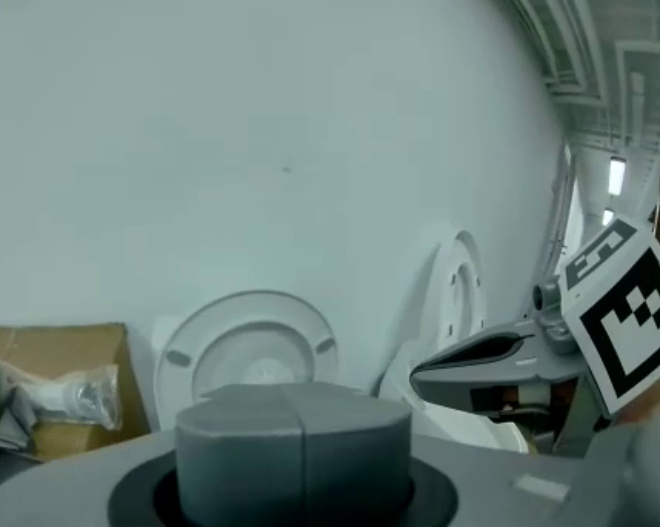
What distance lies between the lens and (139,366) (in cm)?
42.8

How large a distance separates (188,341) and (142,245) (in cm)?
27.7

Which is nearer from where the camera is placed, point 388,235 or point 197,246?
point 197,246

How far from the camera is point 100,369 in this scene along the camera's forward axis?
208 millimetres

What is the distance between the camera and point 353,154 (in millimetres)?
630

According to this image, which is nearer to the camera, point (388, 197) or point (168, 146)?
point (168, 146)

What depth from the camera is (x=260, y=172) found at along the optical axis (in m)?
0.51

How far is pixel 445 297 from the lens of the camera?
78.7 cm

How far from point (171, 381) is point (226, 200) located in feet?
1.29

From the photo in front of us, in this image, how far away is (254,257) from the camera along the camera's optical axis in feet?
1.80

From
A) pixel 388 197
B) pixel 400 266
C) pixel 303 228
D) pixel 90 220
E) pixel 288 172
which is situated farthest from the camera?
pixel 400 266

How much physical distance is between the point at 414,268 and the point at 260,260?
0.57m

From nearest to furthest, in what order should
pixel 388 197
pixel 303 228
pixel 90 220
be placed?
pixel 90 220 → pixel 303 228 → pixel 388 197

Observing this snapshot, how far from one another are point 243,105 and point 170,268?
0.40 meters

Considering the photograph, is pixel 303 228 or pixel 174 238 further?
pixel 303 228

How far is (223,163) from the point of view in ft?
1.52

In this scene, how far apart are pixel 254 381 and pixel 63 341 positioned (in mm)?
440

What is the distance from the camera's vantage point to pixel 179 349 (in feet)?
0.92

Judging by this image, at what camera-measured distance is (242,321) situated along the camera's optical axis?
13.22 inches

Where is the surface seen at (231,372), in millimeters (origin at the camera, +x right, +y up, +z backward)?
(-167, -189, -346)

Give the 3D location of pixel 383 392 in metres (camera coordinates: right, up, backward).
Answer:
(0.251, -0.536, -0.904)

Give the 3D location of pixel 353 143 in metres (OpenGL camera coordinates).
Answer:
(0.070, 0.323, -0.622)

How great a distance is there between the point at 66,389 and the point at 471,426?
1.14m
